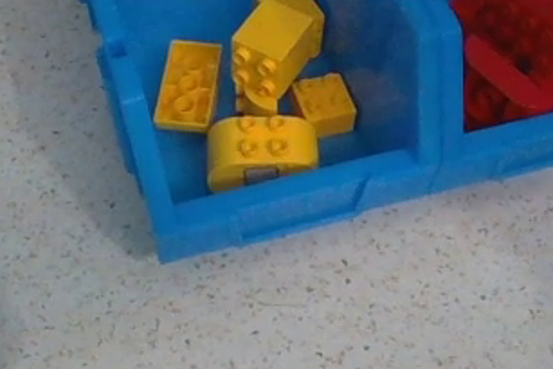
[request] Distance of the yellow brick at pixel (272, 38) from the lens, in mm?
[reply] roughly 386 millimeters
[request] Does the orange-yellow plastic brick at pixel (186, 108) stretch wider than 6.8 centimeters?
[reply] no
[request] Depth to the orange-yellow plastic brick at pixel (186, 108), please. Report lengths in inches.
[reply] roughly 16.5 inches
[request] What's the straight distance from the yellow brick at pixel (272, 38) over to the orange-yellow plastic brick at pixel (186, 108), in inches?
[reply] roughly 2.7 inches
